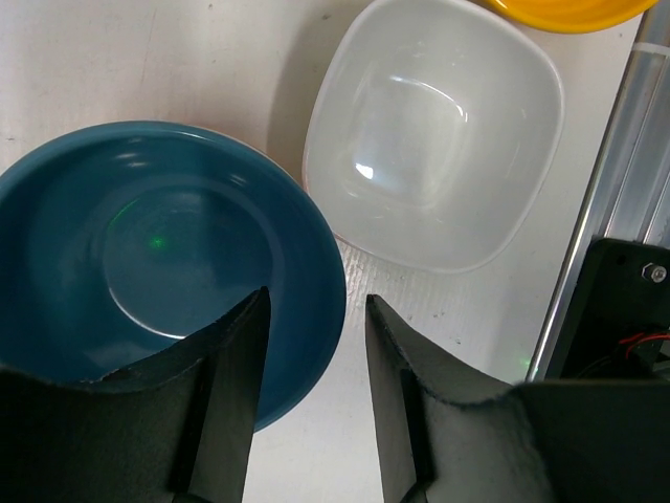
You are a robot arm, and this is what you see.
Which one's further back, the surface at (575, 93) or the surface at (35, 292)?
surface at (575, 93)
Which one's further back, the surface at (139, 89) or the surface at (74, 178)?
surface at (139, 89)
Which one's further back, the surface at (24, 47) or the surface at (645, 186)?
surface at (645, 186)
